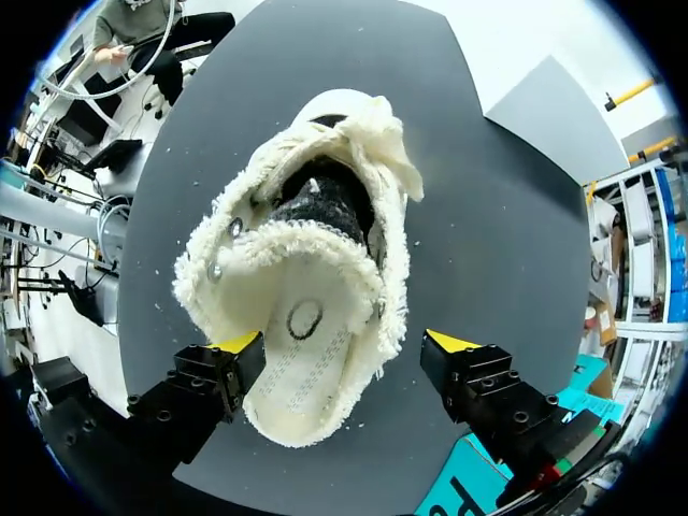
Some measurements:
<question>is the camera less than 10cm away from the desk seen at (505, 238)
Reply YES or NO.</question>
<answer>NO</answer>
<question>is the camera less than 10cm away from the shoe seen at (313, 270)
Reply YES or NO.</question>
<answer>NO</answer>
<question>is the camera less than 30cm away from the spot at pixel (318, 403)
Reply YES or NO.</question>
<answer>YES</answer>
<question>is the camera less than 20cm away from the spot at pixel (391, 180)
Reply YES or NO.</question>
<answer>YES</answer>
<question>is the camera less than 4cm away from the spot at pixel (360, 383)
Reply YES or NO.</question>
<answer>NO</answer>
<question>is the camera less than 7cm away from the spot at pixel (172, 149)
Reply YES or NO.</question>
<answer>NO</answer>
